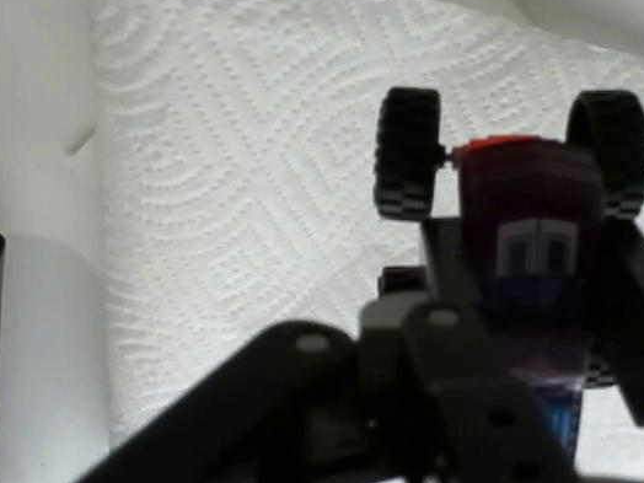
From the camera's point of view, is pixel [483, 155] more than 100 millimetres away?
A: Yes B: No
=> A
Along the viewing direction, how far away is pixel [522, 350]?
A: 160 millimetres B: 240 millimetres C: 107 millimetres
=> A
From the viewpoint of this shot, is pixel [54, 218] under 210 millimetres away?
A: No B: Yes
=> A
Let me know the depth of pixel [285, 307].
A: 1669 millimetres B: 968 millimetres C: 562 millimetres D: 326 millimetres
=> D
